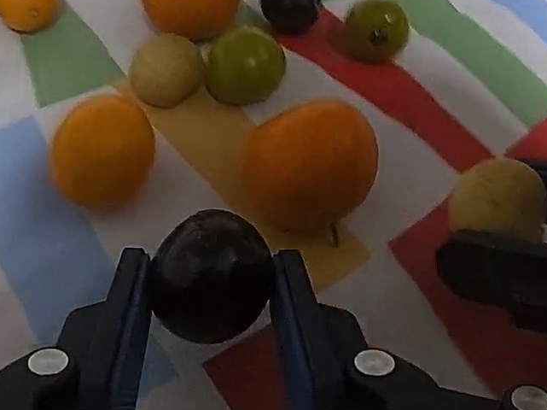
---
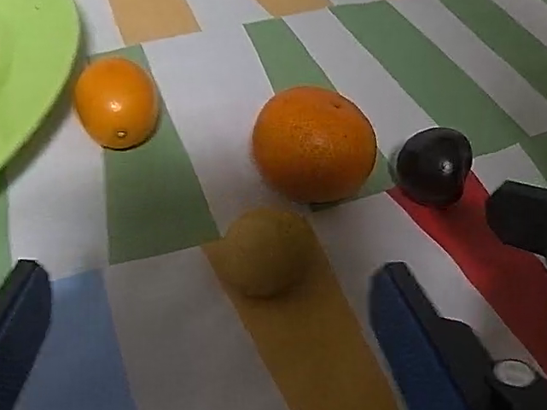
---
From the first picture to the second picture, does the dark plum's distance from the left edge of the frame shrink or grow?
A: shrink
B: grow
B
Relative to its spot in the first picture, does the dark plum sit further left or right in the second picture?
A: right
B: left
A
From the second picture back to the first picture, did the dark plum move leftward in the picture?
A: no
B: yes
B
